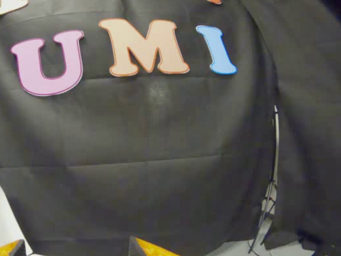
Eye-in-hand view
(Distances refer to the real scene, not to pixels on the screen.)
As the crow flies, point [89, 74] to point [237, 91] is 661 mm.
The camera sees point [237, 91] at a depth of 977 mm.
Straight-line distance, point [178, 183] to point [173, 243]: 323 mm.
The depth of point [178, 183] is 836 mm.
